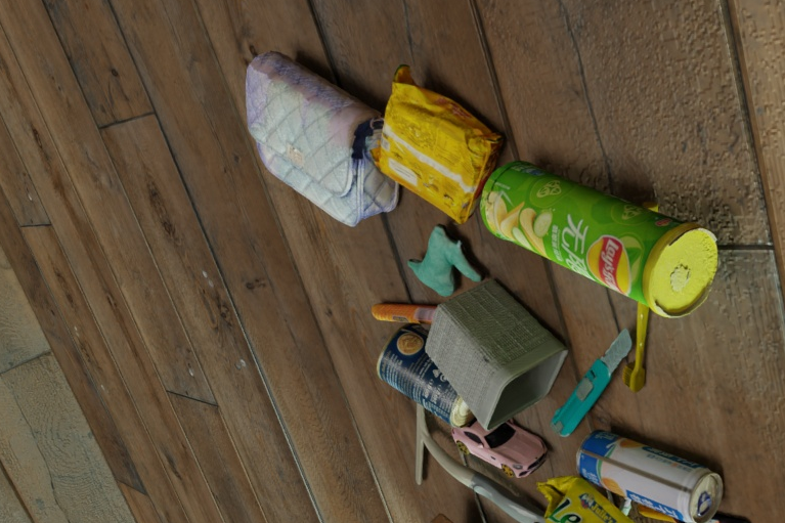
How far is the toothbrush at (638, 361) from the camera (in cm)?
81.1
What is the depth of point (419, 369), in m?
1.00
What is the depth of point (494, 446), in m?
1.02
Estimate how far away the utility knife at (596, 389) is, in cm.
90.7
